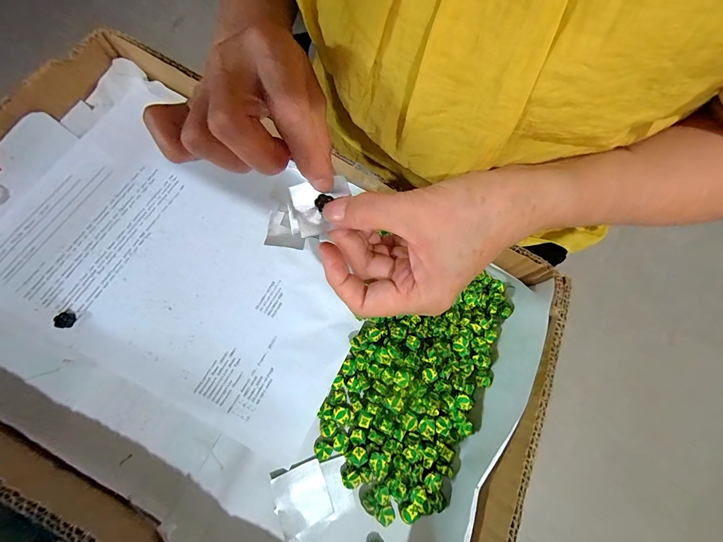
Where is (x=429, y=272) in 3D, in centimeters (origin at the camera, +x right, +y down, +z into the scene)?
(3.6, 0.1, 16.6)

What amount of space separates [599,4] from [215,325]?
0.927 feet

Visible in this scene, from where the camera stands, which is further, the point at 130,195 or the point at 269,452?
the point at 130,195

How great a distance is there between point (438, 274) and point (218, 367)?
0.182 metres

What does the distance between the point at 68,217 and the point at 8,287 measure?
0.218 ft

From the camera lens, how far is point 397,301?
0.564 feet

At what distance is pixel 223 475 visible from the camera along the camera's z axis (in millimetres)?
219

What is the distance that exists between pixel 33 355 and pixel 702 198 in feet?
1.530

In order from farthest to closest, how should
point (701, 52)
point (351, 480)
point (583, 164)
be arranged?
point (351, 480)
point (583, 164)
point (701, 52)

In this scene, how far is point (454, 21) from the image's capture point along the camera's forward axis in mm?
139

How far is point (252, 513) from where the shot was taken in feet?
0.685

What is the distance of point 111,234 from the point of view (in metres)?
0.262

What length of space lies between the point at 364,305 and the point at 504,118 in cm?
11.9

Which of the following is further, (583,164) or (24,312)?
(24,312)

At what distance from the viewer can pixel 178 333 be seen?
0.803ft

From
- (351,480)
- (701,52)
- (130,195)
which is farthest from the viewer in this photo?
(130,195)

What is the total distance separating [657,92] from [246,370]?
0.931ft

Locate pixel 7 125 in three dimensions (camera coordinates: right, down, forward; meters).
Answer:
(-0.267, -0.110, 0.237)

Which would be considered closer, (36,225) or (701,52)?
(701,52)

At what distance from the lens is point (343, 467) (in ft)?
0.739

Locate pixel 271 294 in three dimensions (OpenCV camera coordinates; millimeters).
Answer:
(-76, 20, 264)

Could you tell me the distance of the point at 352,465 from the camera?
22.0 cm

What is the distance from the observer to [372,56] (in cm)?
17.0
